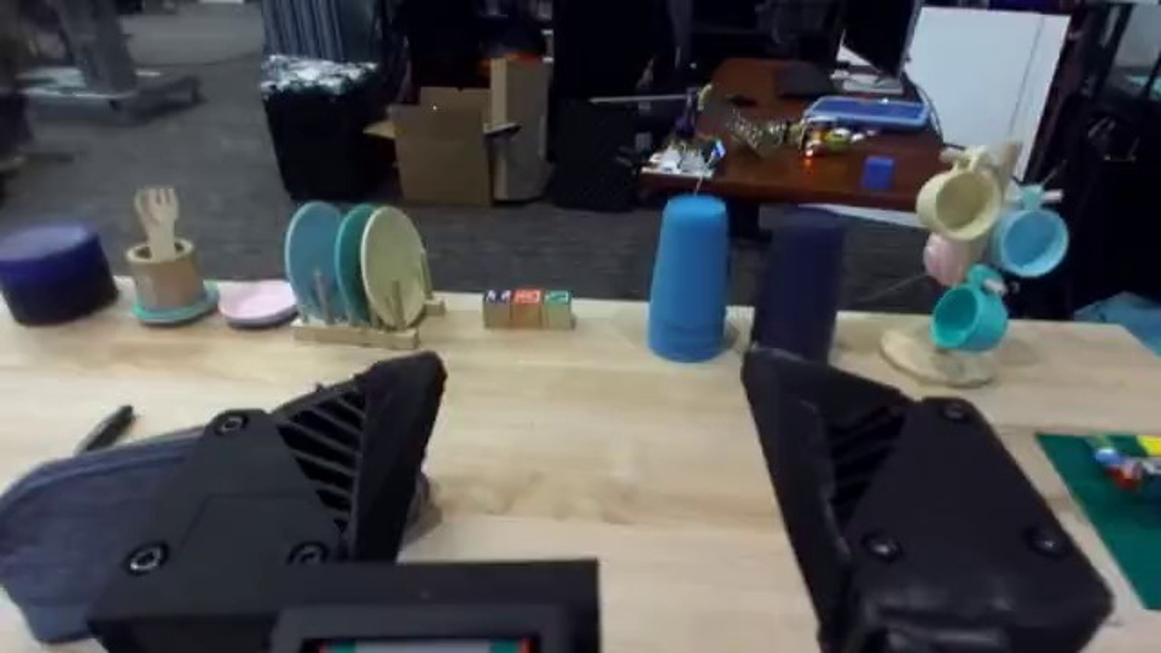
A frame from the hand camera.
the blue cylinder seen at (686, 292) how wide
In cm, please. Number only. 6.5
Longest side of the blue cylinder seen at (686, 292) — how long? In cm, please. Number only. 15.2
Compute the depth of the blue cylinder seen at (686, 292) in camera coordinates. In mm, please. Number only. 593
